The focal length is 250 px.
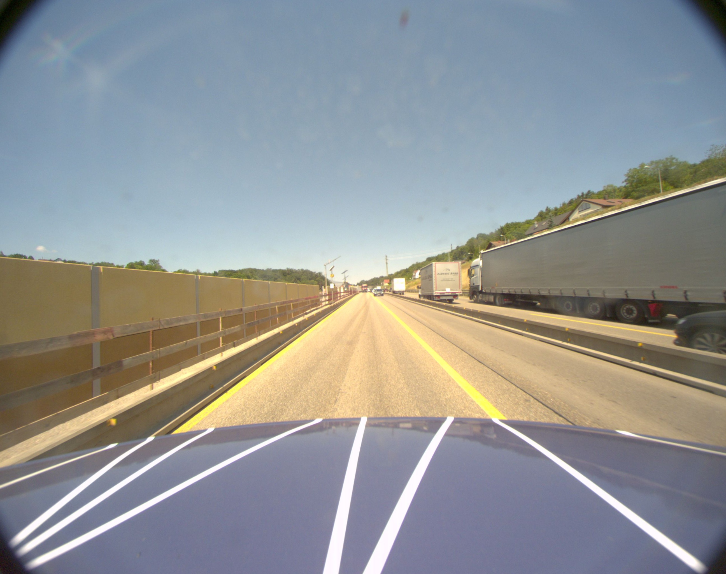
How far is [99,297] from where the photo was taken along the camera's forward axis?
8.56 m

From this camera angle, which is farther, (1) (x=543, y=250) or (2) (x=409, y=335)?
(1) (x=543, y=250)

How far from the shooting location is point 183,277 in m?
12.4

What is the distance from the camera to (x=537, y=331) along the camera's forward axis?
6713 millimetres

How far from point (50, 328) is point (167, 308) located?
4.25 metres

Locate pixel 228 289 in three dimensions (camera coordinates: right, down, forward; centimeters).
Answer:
(-876, -1, 1647)

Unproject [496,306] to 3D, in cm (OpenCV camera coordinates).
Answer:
(967, 120, 1871)

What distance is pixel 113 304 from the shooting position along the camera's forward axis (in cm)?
895

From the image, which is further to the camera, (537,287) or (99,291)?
(537,287)

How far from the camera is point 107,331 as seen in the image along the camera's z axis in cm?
872

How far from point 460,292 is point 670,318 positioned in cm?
1825

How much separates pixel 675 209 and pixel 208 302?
19.2 m

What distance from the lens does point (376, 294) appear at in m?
49.3

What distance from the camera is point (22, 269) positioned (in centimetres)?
668

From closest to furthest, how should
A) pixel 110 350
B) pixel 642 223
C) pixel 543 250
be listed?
1. pixel 110 350
2. pixel 642 223
3. pixel 543 250

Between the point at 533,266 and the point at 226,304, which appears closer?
the point at 533,266

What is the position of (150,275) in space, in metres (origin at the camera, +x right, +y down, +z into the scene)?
(-8.91, -0.58, 10.60)

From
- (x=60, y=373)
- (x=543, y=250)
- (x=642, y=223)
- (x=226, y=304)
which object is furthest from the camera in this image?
(x=226, y=304)

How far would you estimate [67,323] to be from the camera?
757 cm

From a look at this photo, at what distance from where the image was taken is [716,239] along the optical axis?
252 inches

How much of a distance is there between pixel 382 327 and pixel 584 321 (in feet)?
27.2

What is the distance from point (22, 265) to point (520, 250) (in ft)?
64.0

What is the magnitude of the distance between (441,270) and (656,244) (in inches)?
477
